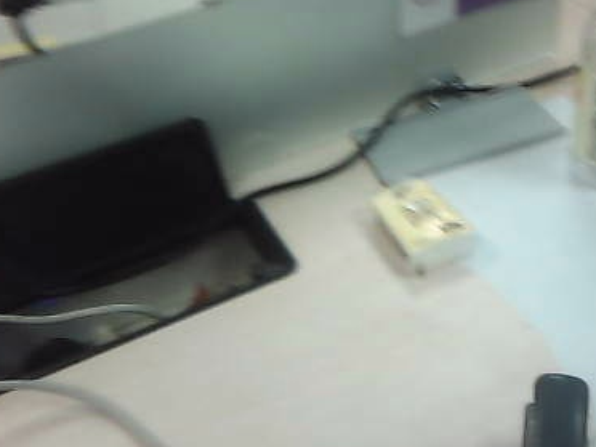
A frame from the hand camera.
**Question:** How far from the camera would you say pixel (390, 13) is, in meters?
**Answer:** 0.656 meters

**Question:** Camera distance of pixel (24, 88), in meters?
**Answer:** 0.566 meters

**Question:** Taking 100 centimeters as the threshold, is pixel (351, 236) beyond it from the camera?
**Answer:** no

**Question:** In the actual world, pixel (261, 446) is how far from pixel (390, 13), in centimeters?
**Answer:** 39.8 centimeters

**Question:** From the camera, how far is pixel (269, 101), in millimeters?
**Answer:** 663 millimeters

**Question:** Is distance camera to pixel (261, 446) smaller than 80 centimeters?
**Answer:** yes

